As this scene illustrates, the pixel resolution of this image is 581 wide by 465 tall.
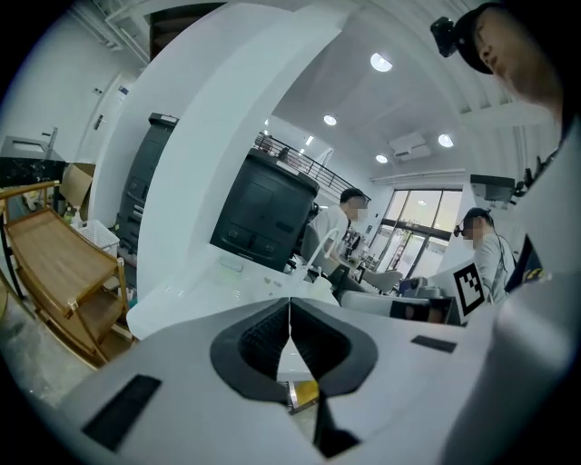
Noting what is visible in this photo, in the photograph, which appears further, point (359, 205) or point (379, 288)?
point (379, 288)

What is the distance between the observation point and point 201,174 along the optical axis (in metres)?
0.35

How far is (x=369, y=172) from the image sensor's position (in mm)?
5412

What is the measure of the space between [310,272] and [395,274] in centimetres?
95.9

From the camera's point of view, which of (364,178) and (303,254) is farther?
(364,178)

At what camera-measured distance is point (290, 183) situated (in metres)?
0.75

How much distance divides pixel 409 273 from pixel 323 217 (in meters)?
5.00

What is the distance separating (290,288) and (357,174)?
6.27m

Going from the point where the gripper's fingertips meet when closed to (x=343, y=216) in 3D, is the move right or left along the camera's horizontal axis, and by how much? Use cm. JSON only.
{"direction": "right", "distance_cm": 40.8}

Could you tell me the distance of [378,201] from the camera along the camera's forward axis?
5.54 m

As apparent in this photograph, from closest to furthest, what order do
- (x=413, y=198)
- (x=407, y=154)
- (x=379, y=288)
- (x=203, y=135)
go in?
1. (x=203, y=135)
2. (x=379, y=288)
3. (x=407, y=154)
4. (x=413, y=198)

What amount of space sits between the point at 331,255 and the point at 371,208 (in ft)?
19.31

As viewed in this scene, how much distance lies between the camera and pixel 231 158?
0.41 metres

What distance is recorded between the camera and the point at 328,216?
3.342 feet

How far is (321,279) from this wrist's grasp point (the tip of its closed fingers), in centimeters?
61.0

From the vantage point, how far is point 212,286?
38.3 cm

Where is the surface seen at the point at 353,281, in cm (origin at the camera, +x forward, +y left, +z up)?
(98.3, -49.8, -39.5)

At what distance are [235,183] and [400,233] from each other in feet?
19.41

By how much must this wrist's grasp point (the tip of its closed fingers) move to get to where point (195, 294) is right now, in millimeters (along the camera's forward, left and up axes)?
(206, 269, -121)

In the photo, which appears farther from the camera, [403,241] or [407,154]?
[403,241]

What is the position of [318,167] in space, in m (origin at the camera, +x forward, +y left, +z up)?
(5.402, -1.185, 2.711)

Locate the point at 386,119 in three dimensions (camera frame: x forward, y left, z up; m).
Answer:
(2.791, -2.770, 3.242)

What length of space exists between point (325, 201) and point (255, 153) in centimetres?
489.4

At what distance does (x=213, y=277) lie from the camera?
423 millimetres

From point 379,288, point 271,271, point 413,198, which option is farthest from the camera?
point 413,198

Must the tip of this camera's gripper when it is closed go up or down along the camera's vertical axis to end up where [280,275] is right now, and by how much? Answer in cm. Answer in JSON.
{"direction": "down", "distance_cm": 16.6}

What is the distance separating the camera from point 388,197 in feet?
17.70
